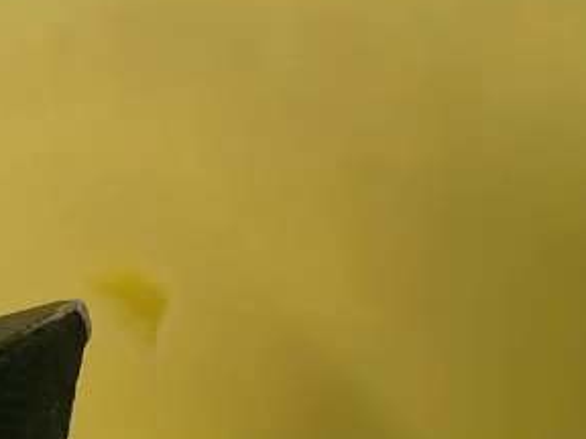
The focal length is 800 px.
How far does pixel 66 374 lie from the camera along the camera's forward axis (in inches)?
3.65

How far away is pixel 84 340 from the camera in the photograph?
0.10 metres

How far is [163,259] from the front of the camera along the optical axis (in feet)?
0.58

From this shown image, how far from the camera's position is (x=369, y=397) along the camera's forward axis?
135mm

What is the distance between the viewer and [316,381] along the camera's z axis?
0.14 metres

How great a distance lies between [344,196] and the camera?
17.1cm

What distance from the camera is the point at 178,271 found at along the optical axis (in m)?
0.17

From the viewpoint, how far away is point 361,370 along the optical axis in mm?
140
